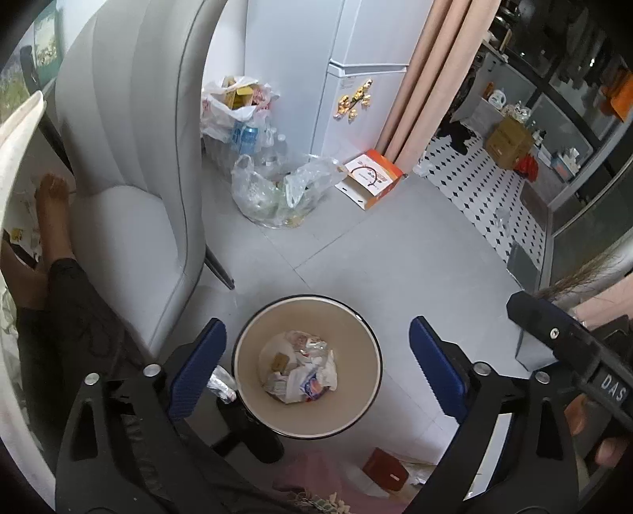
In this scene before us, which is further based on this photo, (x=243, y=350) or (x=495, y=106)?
(x=495, y=106)

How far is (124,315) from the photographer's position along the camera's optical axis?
29.8 cm

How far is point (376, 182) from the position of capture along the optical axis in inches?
39.52

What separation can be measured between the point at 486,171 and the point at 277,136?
65.44 inches

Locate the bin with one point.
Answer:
(253, 344)

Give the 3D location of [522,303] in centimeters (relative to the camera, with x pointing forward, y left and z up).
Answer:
(10.4, -12.4, -3.0)

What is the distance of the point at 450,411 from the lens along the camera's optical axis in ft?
0.210

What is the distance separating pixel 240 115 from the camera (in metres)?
0.703

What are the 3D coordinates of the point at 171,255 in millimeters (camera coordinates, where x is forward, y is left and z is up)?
(367, 249, -3)

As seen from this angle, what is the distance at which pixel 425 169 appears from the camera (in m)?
1.302

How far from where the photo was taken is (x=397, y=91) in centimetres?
84.1

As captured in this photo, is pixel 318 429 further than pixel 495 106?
No

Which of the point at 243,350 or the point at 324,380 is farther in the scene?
the point at 324,380

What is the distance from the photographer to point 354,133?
0.890 metres

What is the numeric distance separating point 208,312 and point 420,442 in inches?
35.58

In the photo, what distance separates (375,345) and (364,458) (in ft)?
1.912

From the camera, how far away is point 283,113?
0.843 m

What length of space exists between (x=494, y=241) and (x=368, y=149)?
90.4 cm
